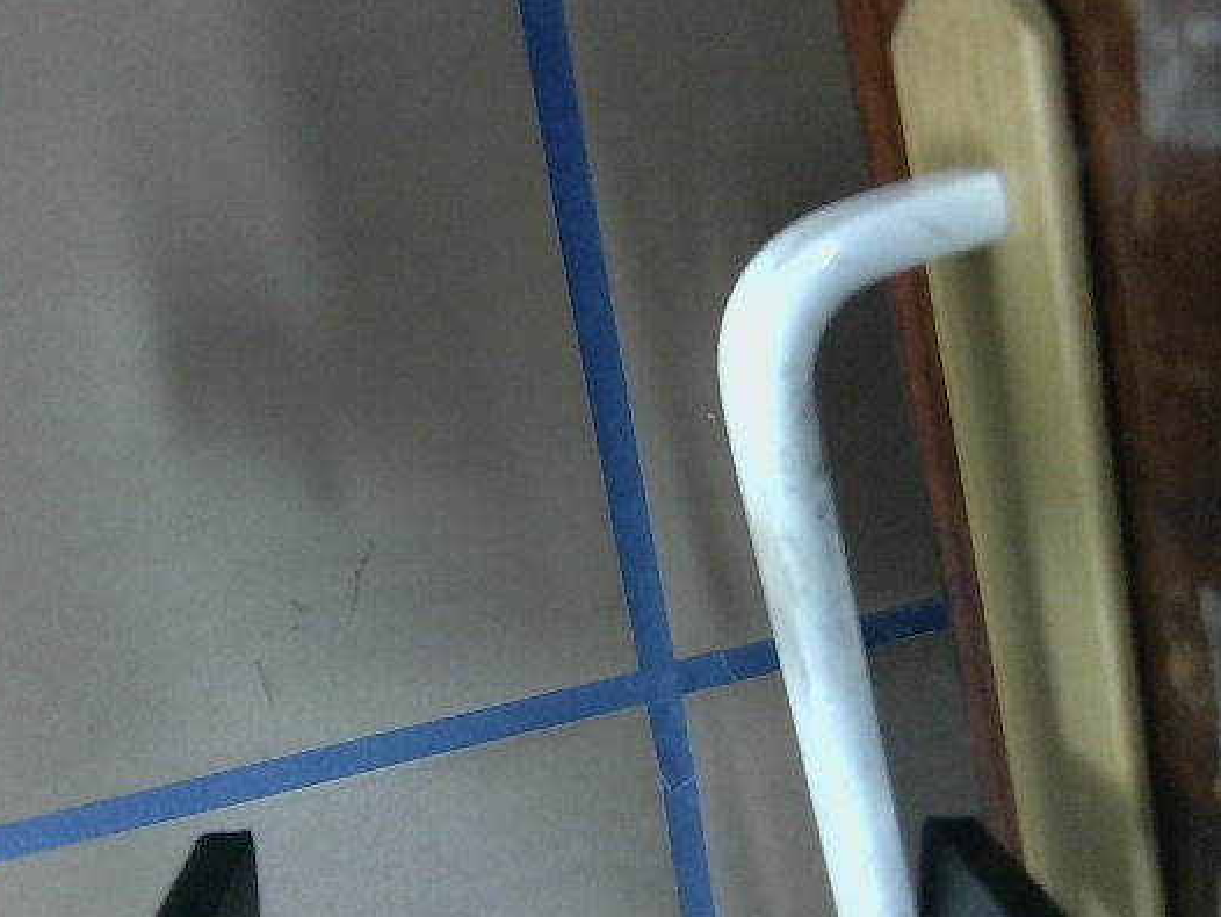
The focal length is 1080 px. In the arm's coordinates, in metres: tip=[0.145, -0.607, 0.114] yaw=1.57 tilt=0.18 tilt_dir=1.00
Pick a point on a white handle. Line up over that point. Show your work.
White handle: pixel (892, 228)
Spot straight below the gripper: (475, 593)
Error right in the picture ≈ 0.042 m
Error up in the picture ≈ 0.089 m
Picture right, in the arm's axes = (cos(yaw), sin(yaw)) = (cos(1.57), sin(1.57)) = (0.001, 1.000)
Picture up, in the arm's axes = (-sin(yaw), cos(yaw)) = (-1.000, 0.001)
Move = error right × picture right + error up × picture up = 0.042 × (0.001, 1.000) + 0.089 × (-1.000, 0.001) = (-0.089, 0.042) m
Target = tip + move = (0.145, -0.607) + (-0.089, 0.042) = (0.056, -0.565) m
Distance to move = √((-0.089)² + 0.042²) = 0.098 m
Lined up to begin with (within 0.02 m)? 0.098 ≥ 0.02, so no
